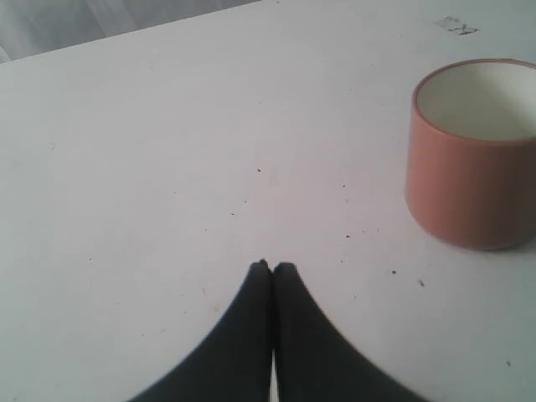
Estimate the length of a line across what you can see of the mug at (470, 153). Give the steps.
Physical span ≈ 11.3 cm
Endpoints: (470, 60), (470, 249)
Apparent span = 249 - 60 = 189 px
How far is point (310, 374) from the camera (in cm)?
6.5
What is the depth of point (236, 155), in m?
0.373
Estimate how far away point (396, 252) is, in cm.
26.1
